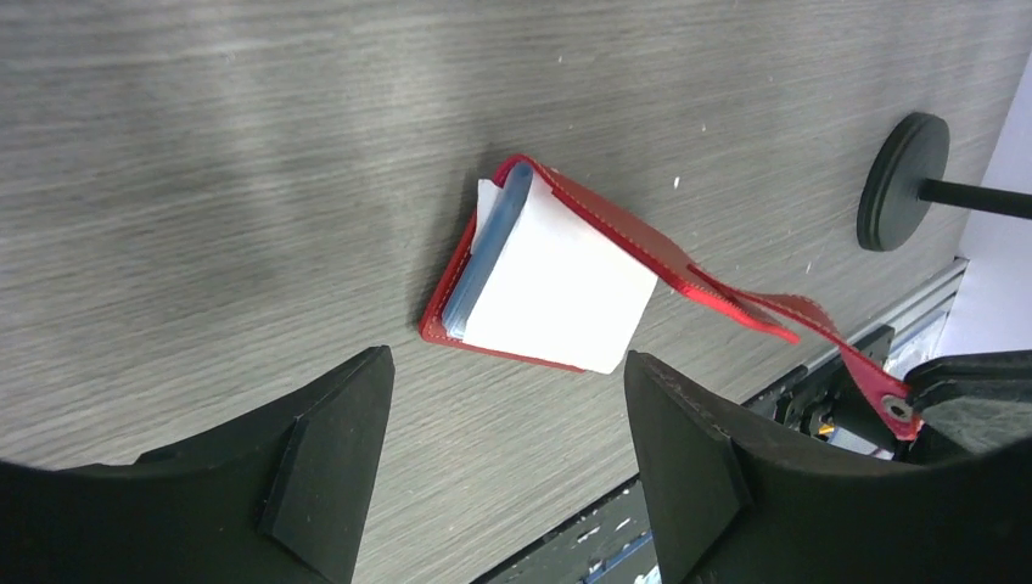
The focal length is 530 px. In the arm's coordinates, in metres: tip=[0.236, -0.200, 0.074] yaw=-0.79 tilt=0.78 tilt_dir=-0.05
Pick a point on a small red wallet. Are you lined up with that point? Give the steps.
Small red wallet: pixel (643, 242)
Where the gripper would land if lowered vertically: (411, 294)
Offset right in the picture: about 0.058 m
Offset up in the picture: about 0.023 m
Picture right, in the arm's axes = (cos(yaw), sin(yaw)) = (cos(-0.79), sin(-0.79)) = (0.704, -0.710)
Picture up, in the arm's axes = (-sin(yaw), cos(yaw)) = (0.710, 0.704)
Move = offset right * picture right + offset up * picture up = 0.058 * (0.704, -0.710) + 0.023 * (0.710, 0.704) = (0.057, -0.025) m
New position = tip + move = (0.236, -0.200) + (0.057, -0.025) = (0.293, -0.225) m
Length of the move = sqrt(0.057^2 + (-0.025)^2) = 0.062 m
Lined up (within 0.02 m)? 0.062 >= 0.02, so no
